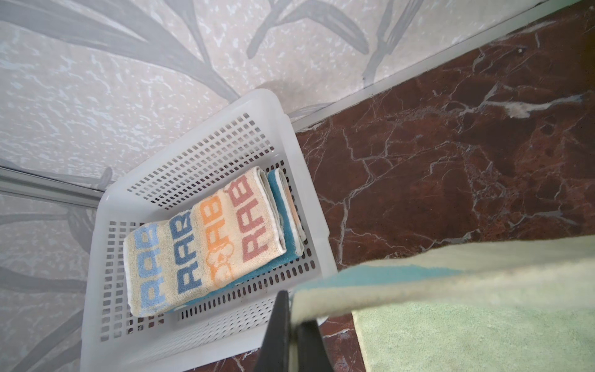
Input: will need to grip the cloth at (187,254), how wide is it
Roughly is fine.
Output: 14cm.
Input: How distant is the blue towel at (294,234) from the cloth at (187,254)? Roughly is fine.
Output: 18cm.
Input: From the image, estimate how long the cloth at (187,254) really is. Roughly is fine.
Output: 25cm.
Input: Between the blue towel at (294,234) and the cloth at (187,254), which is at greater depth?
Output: The cloth.
